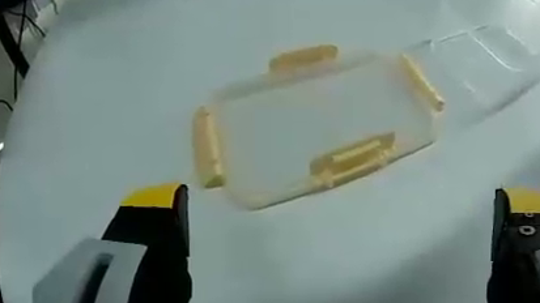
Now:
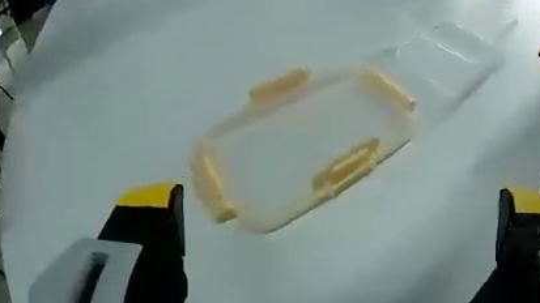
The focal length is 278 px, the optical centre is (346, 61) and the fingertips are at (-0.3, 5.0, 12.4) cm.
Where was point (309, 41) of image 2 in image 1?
[345, 19]
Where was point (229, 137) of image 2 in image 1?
[240, 102]
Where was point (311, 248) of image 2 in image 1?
[303, 237]
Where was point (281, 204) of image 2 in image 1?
[276, 182]
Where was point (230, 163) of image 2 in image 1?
[234, 129]
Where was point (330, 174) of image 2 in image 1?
[331, 161]
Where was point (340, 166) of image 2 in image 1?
[345, 156]
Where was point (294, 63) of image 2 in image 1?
[324, 40]
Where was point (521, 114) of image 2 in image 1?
out of view
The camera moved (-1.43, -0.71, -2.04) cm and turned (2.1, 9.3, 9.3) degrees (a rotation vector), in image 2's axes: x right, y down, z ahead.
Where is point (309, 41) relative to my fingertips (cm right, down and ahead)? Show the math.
Same point in image 1: (345, 19)
Lens distortion: small
Corrected for the turn = (345, 19) rotated by (-2.1, -9.3, -9.3) degrees = (294, 33)
Shift in x = 294 − 309 = -15 px
Pixels from centre = 294 − 346 = -52 px
Depth = (focal length × move right − pixels from centre × move ahead) ÷ shift = (278 × (-1.43) − (-52) × (-2.04)) ÷ (-15) = (-397.54 − 106.08) ÷ (-15) = -503.62 ÷ (-15) = 33.6 cm
Right of the camera = (x − centre x) × depth ÷ focal length = (309 − 346) × 33.6 ÷ 278 = -4.5 cm
Down from the camera = (y − centre y) × depth ÷ focal length = (41 − 61) × 33.6 ÷ 278 = -2.4 cm
From the fingertips = (right, down, depth) − fingertips = (-4.5, -2.4, 33.6) − (-0.3, 5.0, 12.4) = (-4.2, -7.4, 21.2) cm
If I closed now, would that point be between the fingertips? no
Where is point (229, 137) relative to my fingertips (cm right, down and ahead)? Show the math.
Same point in image 1: (240, 102)
Lens distortion: too large to triangulate
Estimated depth ≈ 22.5 cm
Right of the camera ≈ -10.4 cm
Down from the camera ≈ 6.8 cm
From the fingertips = (right, down, depth) − fingertips = (-10.4, 6.8, 22.5) − (-0.3, 5.0, 12.4) = (-10.1, 1.8, 10.1) cm
If I closed now, would that point be between the fingertips? no
